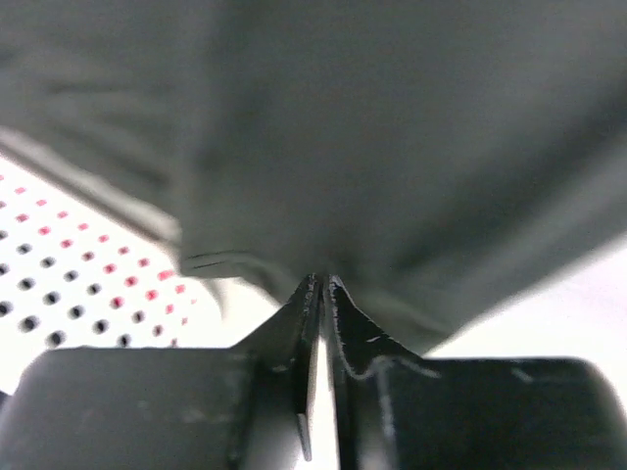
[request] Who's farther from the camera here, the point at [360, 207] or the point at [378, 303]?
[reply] The point at [378, 303].
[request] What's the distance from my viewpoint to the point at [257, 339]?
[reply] 8.5 centimetres.
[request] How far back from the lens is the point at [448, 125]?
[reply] 9.4 centimetres.
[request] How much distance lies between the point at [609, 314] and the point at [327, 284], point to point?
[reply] 9.0 centimetres.
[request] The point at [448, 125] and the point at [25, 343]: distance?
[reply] 17.0 centimetres.
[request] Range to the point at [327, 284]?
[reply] 14.0 centimetres.
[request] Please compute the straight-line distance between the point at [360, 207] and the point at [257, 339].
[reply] 5.5 centimetres.
